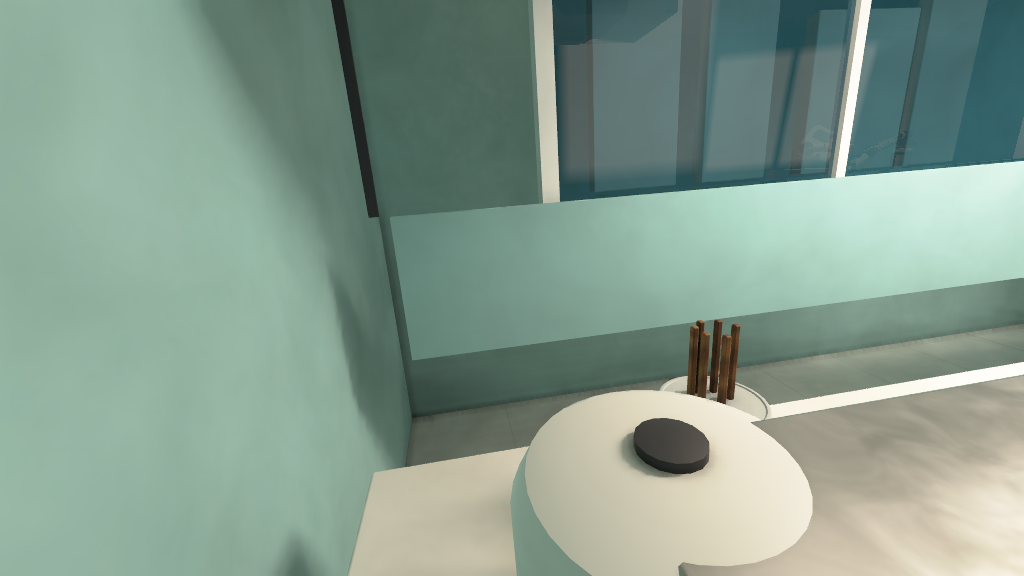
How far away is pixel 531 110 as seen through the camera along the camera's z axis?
7.057 feet

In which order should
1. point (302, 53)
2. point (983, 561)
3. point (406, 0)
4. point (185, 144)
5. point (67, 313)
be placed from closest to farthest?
1. point (983, 561)
2. point (67, 313)
3. point (185, 144)
4. point (302, 53)
5. point (406, 0)

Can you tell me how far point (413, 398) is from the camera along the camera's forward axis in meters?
2.488

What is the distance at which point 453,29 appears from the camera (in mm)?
1992

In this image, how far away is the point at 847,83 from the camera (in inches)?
52.05

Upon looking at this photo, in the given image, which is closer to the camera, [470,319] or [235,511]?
[235,511]

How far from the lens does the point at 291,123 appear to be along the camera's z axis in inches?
41.54

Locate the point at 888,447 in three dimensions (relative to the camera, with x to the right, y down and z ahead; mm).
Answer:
(314, 133, 331)

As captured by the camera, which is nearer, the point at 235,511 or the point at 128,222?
the point at 128,222

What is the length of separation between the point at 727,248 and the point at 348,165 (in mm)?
1465

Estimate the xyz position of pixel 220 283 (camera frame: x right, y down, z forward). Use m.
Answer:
(-0.484, -0.007, 0.658)

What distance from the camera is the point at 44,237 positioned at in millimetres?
383

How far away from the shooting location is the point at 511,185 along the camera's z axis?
223.9 centimetres

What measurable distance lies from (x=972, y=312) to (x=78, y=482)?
4755 mm

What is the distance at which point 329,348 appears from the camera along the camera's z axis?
1.147 m

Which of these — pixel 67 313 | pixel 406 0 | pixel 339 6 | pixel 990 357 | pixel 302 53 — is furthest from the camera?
pixel 990 357

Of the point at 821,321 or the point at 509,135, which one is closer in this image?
the point at 509,135

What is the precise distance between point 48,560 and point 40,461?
0.288 feet

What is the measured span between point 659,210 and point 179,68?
115.8 cm

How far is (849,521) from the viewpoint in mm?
268

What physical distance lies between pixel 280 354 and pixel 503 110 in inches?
68.79

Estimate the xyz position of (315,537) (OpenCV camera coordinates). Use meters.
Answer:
(-0.450, 0.572, 0.909)

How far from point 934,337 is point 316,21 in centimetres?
445.9
